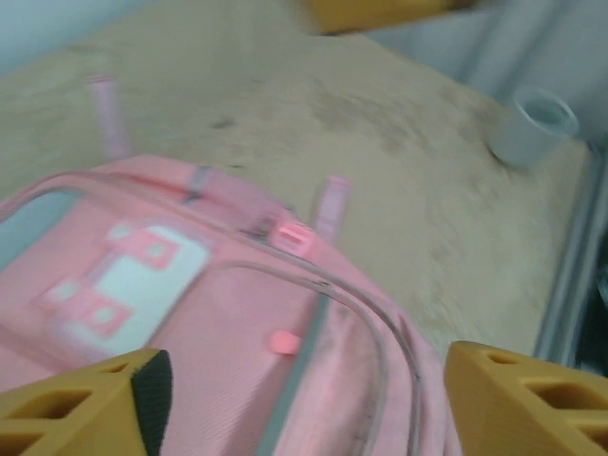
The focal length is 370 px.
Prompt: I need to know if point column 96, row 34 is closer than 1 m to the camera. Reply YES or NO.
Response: YES

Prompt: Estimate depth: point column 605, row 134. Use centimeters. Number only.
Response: 58.2

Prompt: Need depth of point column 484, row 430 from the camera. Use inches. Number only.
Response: 3.0

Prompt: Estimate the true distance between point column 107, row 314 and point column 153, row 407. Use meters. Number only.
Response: 0.187

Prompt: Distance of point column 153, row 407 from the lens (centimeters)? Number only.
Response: 8.8

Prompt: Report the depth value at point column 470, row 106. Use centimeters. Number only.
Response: 56.5

